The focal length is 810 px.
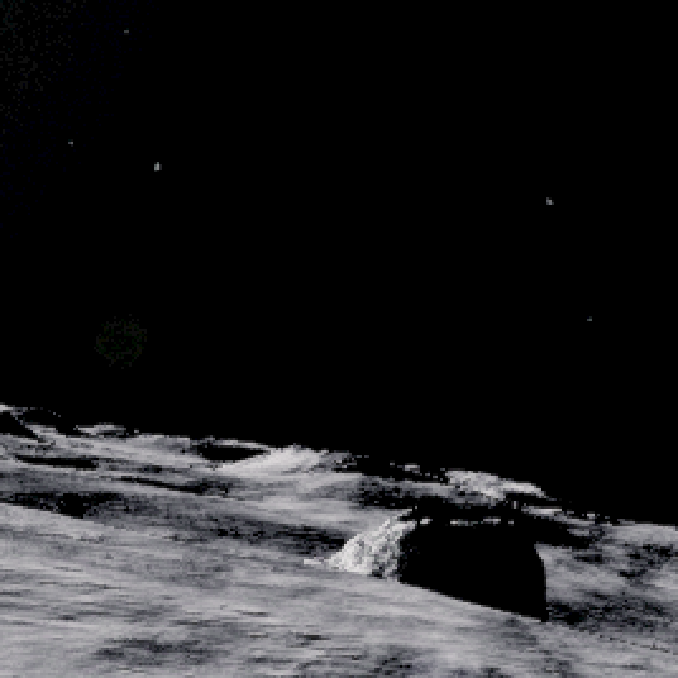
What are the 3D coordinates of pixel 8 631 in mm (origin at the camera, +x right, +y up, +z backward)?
(-8559, -7618, -19169)

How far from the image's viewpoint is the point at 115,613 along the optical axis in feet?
78.3

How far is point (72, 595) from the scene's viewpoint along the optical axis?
993 inches

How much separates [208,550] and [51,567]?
15.4 meters

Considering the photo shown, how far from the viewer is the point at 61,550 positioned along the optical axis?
3433 cm

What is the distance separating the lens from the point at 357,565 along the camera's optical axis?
5489 cm

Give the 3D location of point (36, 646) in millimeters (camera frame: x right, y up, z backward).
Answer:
(-7475, -7644, -18285)

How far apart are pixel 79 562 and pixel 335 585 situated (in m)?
13.5

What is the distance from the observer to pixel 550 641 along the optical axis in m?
34.8

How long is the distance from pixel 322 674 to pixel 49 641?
24.8 ft

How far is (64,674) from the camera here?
16.5 meters

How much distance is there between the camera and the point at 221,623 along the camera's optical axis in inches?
1008

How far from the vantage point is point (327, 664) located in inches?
897

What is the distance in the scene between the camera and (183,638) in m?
22.3

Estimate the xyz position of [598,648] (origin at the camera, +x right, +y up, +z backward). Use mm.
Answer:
(11432, -14052, -35286)
